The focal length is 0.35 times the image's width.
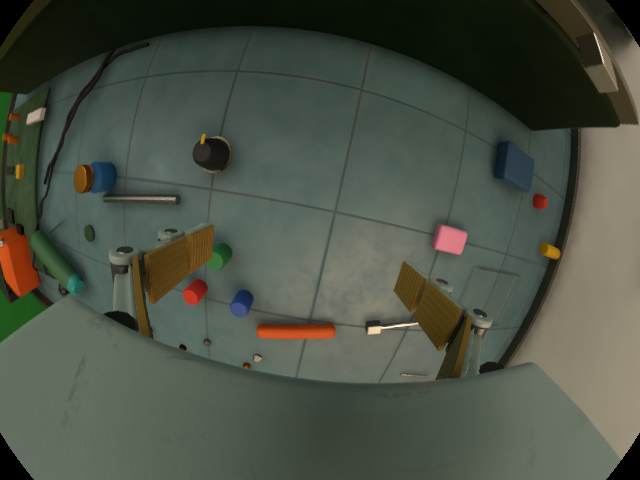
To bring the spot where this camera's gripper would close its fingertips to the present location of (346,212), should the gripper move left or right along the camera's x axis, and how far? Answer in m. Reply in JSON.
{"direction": "right", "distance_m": 0.048}

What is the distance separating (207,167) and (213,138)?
0.039m

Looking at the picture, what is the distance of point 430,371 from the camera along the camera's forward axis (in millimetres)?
413

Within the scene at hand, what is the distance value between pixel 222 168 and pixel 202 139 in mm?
58

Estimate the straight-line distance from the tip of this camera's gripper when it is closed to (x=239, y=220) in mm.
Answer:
154

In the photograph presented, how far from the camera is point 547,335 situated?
0.323 m

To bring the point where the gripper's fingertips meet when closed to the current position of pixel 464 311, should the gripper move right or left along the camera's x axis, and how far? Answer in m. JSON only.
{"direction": "right", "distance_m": 0.103}

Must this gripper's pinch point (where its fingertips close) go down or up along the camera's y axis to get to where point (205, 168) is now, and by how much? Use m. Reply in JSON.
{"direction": "up", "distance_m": 0.111}

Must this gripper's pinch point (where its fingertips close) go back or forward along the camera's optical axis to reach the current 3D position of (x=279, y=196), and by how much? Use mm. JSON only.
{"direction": "forward", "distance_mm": 99}

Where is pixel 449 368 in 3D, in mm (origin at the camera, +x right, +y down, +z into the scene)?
(52, 52, 70)

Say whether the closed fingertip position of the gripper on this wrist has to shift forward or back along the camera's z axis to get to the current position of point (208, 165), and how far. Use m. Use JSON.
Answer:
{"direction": "forward", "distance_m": 0.046}

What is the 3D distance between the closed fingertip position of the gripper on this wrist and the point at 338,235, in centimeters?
12.6

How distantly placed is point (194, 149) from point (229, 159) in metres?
0.054

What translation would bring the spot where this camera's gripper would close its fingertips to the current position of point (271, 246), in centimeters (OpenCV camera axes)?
(-5.8, -0.9, 11.8)

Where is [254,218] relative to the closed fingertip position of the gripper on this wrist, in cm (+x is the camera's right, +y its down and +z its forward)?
(-8.0, -4.8, 10.6)

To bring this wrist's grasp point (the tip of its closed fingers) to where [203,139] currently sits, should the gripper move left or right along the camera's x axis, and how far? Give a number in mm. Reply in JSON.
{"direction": "left", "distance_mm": 127}

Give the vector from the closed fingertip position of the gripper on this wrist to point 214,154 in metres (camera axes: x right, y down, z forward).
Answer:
(-0.117, -0.122, 0.041)

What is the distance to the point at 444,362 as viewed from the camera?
0.321ft

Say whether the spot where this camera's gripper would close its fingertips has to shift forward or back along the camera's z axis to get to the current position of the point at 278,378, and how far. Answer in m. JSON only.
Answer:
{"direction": "back", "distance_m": 0.171}

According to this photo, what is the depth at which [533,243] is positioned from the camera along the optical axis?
34.1 centimetres
